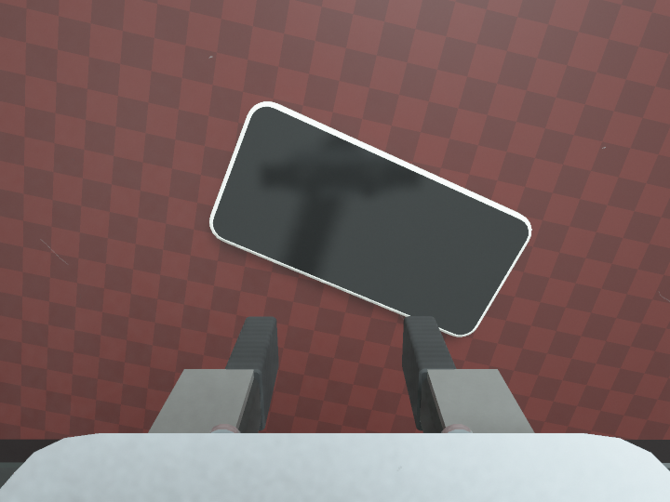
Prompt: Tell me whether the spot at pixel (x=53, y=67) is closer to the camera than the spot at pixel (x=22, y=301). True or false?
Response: true

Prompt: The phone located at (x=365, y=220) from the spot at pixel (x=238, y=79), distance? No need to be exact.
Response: Close to 9cm.

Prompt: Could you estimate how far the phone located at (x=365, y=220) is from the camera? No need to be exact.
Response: It's about 23cm away.

